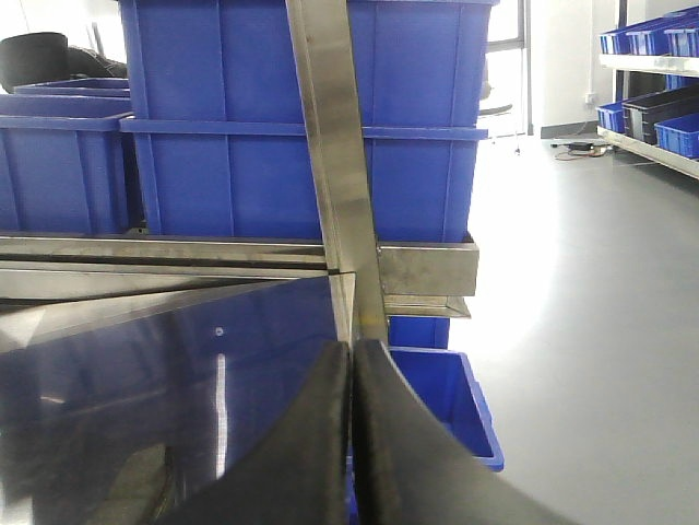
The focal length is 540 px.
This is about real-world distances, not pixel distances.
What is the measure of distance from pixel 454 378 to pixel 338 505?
1284 millimetres

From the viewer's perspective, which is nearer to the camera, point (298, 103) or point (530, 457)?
point (298, 103)

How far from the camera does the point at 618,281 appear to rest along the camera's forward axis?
231.6 cm

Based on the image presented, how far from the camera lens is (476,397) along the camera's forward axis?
3.720ft

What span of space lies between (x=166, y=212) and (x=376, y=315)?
0.323m

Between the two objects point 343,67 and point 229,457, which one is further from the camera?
point 343,67

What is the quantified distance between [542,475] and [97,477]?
128.3 cm

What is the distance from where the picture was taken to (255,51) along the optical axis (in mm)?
687

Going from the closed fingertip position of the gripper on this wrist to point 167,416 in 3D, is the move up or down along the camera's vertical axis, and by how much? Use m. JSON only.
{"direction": "down", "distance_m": 0.104}

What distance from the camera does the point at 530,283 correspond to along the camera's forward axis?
94.22 inches

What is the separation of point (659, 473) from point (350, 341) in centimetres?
122.6

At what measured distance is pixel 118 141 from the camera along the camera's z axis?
75.5 centimetres

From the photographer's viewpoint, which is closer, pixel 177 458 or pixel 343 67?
pixel 177 458

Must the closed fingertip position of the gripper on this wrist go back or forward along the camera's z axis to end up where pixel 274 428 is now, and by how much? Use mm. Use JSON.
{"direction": "back", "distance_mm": 38}

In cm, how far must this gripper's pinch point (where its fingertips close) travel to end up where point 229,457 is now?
29.6

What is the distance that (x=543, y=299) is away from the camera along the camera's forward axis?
2253 mm

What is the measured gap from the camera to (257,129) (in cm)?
70.6

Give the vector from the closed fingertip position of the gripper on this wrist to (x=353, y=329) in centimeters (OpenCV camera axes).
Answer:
(0.2, 5.7, 44.8)

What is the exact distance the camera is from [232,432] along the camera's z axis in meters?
0.408

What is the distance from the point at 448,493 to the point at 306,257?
2.149 feet

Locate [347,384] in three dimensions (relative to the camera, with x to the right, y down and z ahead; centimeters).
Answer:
(-0.1, 2.6, 10.2)

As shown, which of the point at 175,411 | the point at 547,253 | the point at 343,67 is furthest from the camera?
the point at 547,253

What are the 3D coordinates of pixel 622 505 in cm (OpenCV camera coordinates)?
(62.7, 60.3, 128.9)

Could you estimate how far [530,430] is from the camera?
5.093 ft

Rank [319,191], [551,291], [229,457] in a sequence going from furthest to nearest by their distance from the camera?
1. [551,291]
2. [319,191]
3. [229,457]

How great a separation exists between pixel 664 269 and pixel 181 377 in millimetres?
2398

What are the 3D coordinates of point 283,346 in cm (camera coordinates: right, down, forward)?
(-6.5, 9.6, 52.5)
